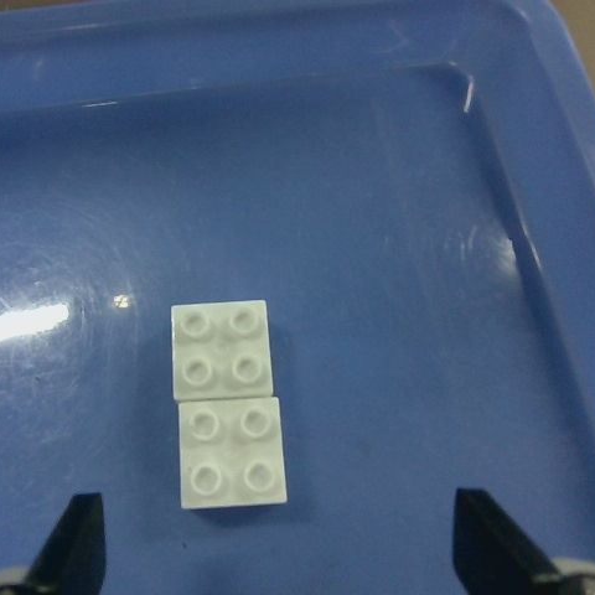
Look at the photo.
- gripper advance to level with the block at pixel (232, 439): 2.2 cm
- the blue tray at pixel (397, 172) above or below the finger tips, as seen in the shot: above
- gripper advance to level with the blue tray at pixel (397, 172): 8.5 cm
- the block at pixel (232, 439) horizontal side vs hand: left
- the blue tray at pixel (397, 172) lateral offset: 5.5 cm to the right
